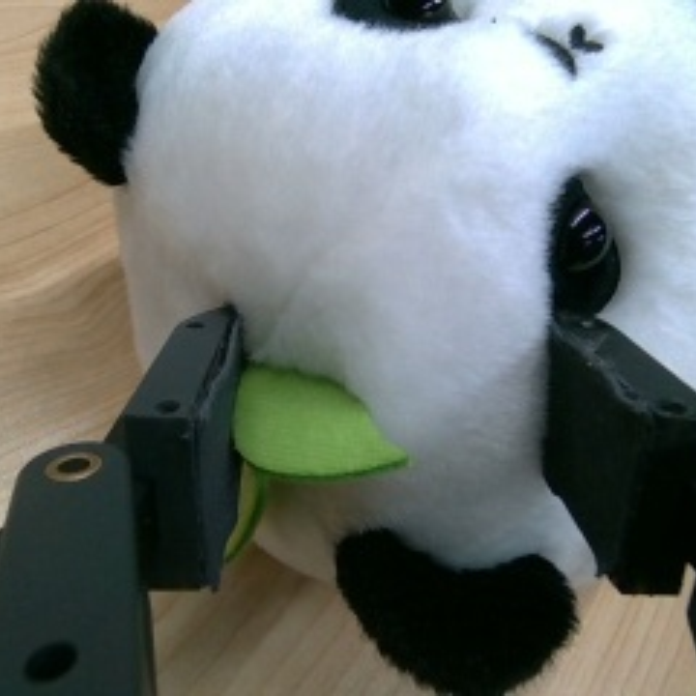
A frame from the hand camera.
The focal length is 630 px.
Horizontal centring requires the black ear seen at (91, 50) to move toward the right.
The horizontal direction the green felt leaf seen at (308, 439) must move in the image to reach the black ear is left.
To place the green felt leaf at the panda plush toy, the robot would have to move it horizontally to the right in the image.
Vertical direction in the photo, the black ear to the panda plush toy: down.
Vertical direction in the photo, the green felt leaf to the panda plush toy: up.
